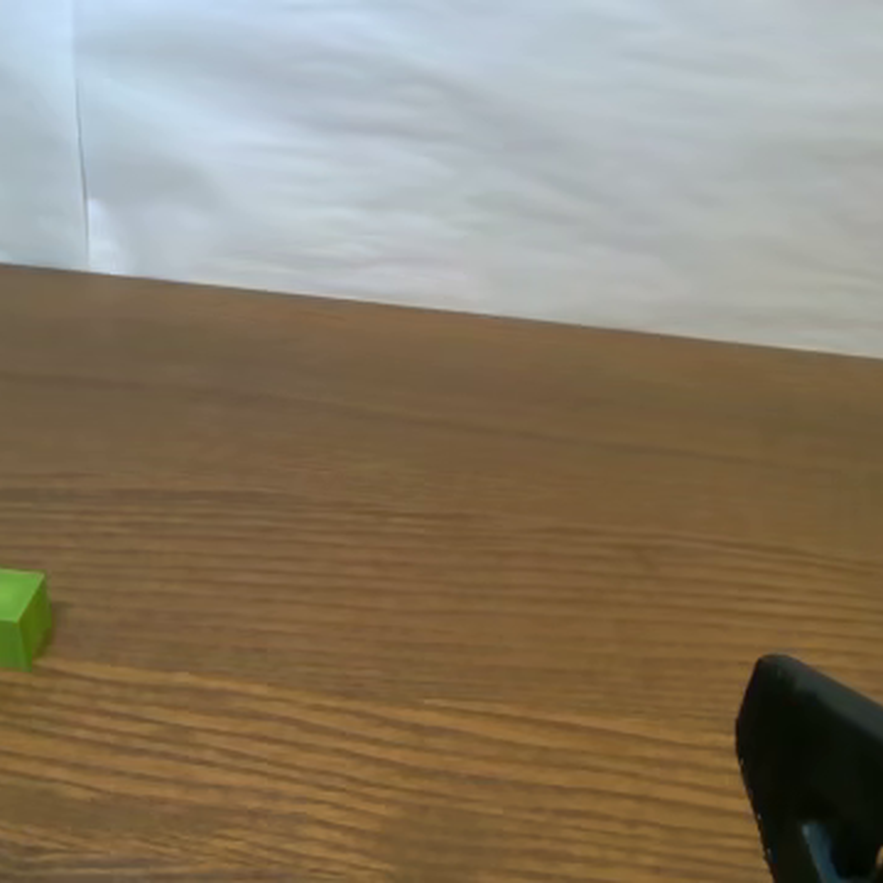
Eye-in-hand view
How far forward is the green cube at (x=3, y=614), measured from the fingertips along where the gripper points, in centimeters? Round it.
~14 centimeters
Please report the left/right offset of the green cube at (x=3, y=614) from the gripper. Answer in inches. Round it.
5 inches to the left
